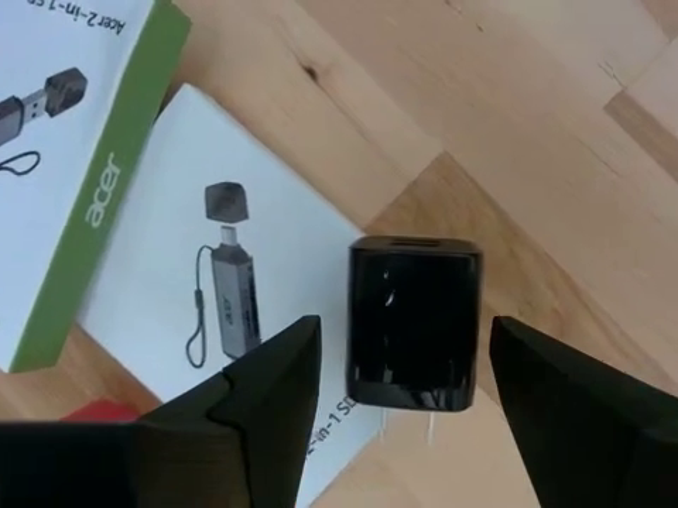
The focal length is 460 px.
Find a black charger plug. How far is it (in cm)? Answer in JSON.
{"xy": [414, 328], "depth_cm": 10.6}
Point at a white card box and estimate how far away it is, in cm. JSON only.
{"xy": [218, 268], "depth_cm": 14.0}
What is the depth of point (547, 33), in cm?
14.3
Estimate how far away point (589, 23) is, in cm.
14.2
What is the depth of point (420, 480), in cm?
15.7
